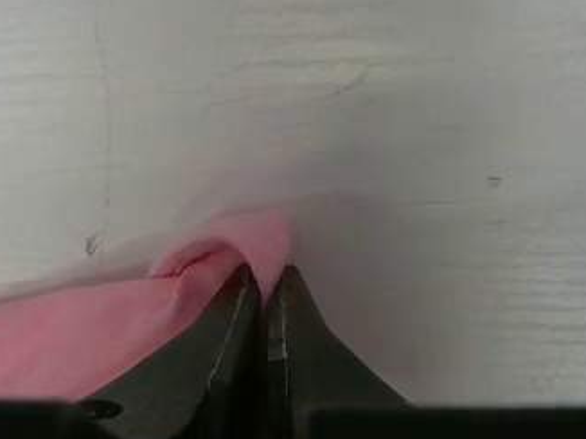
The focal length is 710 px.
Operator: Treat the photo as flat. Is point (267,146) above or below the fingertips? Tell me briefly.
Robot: Point (267,146) appears above the fingertips in the photo.
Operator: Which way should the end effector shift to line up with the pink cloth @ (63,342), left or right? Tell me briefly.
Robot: Compared with the jaws, the pink cloth @ (63,342) is off to the left.
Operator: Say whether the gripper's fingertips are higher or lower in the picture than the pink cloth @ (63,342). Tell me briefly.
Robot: The gripper's fingertips are higher in the picture.
